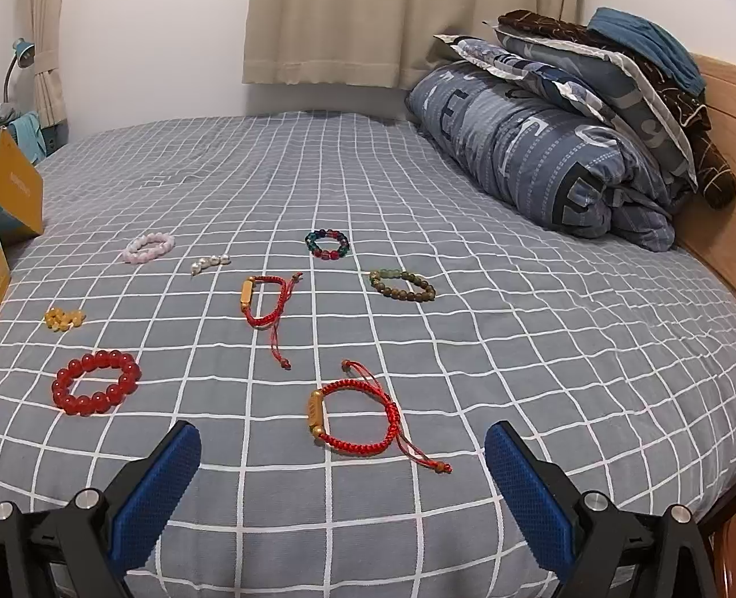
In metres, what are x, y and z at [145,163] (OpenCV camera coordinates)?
(-0.617, -0.397, 0.799)

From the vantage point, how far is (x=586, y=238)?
555 mm

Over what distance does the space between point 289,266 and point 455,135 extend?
675 millimetres

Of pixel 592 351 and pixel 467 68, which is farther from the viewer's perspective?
pixel 467 68

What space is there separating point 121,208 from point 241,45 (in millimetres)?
875

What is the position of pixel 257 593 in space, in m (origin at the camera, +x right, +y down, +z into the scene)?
(-0.055, 0.150, 0.128)

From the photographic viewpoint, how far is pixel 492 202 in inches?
27.61

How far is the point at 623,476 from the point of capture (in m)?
0.18

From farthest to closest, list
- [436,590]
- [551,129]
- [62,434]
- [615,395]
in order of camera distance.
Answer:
[551,129] → [615,395] → [62,434] → [436,590]

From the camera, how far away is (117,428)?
0.581ft

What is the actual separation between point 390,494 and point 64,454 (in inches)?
8.35

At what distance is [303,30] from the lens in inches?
35.54

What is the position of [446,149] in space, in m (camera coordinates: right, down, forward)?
(0.233, -0.441, 0.954)

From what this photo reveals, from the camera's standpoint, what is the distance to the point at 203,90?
3.435 feet

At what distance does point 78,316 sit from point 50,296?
81mm

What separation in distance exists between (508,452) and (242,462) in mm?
152

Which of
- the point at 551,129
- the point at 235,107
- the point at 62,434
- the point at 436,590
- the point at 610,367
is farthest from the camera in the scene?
the point at 235,107

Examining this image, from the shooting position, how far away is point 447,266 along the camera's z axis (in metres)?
0.40

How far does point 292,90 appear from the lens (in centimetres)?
111.0

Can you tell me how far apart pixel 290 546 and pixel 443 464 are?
0.10 metres

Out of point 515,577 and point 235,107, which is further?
point 235,107

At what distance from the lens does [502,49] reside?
0.73 m

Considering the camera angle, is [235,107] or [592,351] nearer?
[592,351]
